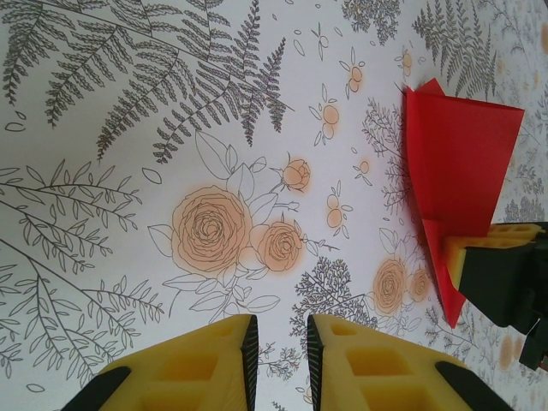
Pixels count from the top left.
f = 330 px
Please state the horizontal and vertical adjustment that aligns the gripper's axis with the red plane at (454,155). A rough figure will do. Reply in plain English.
=> Needs 0.12 m right and 0.00 m up to point at the red plane at (454,155).
Going 0.2 m along the direction the fingers point: short of the red plane at (454,155) still?
=> no
